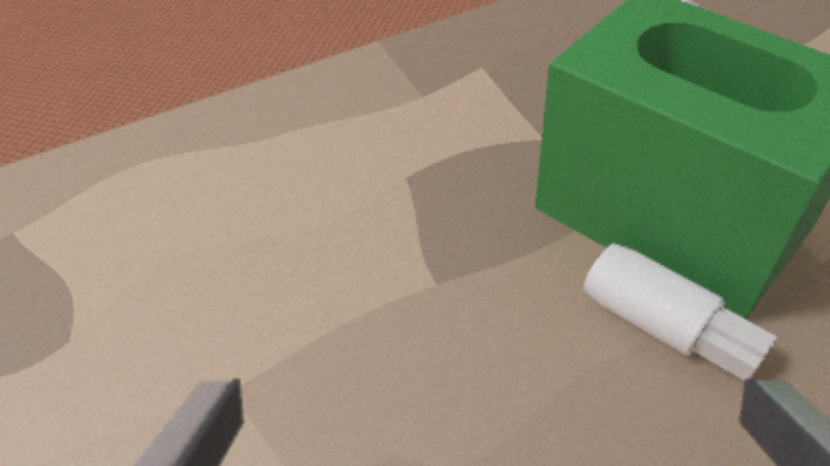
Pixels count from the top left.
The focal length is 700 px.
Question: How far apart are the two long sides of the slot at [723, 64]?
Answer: 22 millimetres.

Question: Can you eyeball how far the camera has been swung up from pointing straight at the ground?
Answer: 42 degrees.

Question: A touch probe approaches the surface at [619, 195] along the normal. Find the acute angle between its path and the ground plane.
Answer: 0 degrees.

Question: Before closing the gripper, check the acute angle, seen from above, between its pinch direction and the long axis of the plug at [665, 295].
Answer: 41 degrees.

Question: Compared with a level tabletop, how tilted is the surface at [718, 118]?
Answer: 0 degrees.

